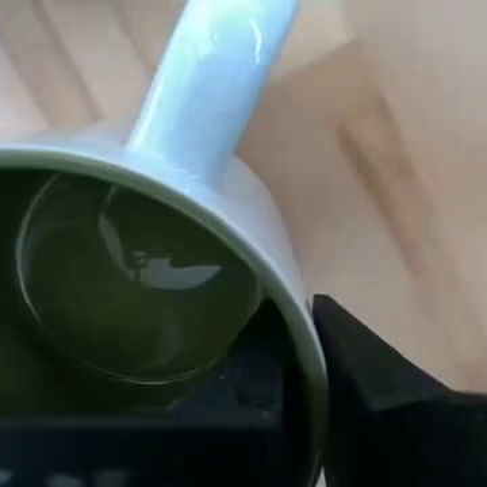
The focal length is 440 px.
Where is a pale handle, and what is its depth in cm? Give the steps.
Position in the image: (215, 68)
Opposite edges: (163, 53), (258, 95)
Size in the image = √((258 − 163)² + (95 − 53)²) = 104 px
True size ≈ 2.2 cm
Depth = focal length × true size ÷ size in the image = 440 × 2.2 ÷ 104 = 9.3 cm
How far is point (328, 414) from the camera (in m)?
0.078
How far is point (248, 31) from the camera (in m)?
0.091
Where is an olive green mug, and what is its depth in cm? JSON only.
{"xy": [88, 286], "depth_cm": 13.6}
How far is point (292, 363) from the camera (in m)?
0.072
